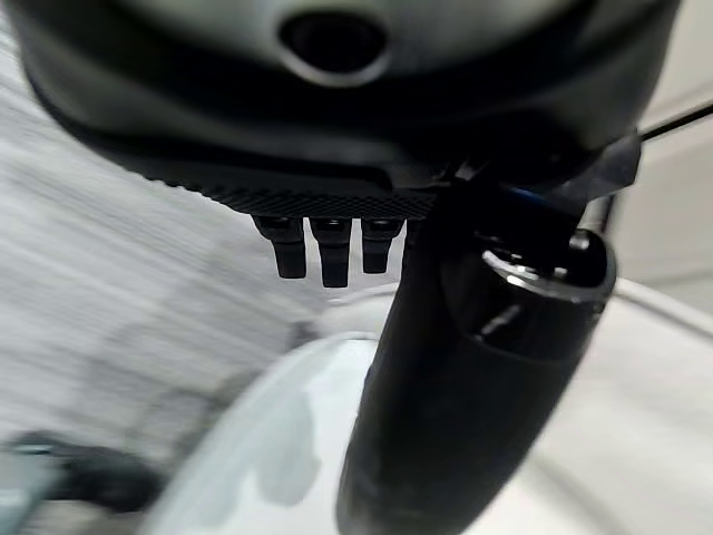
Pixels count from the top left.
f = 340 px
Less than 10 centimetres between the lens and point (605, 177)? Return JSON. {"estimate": true}
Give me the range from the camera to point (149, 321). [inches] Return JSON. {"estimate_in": 21.6}
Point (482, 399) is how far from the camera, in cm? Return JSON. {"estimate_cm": 6.4}
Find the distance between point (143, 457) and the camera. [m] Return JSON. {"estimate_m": 0.536}
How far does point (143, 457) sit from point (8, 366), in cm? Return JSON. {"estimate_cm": 23.2}
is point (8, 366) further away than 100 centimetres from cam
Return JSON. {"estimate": false}
